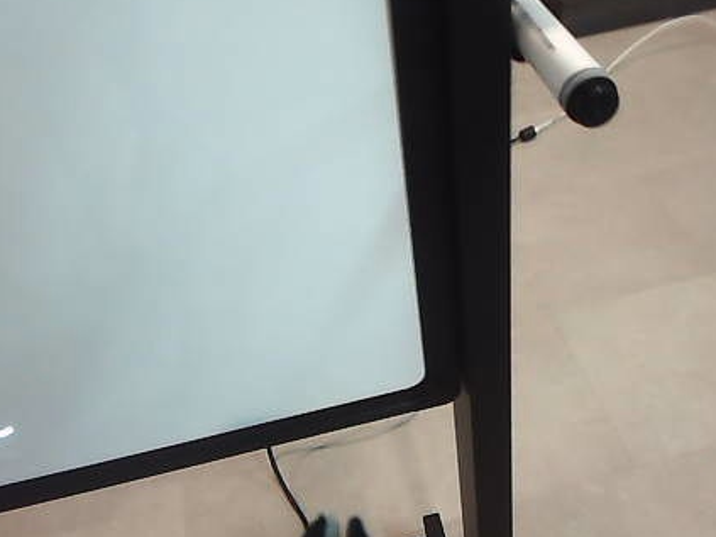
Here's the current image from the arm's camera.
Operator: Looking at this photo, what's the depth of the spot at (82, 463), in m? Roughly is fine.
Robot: 0.35 meters.
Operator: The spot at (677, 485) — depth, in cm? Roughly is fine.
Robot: 104 centimeters.
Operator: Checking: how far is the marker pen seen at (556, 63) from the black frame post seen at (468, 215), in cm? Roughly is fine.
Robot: 8 centimeters.
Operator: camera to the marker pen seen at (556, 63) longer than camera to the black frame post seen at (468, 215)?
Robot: No.
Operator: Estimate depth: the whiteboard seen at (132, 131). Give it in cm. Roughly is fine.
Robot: 25 centimeters.
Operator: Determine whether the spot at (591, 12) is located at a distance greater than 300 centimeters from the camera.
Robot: No.
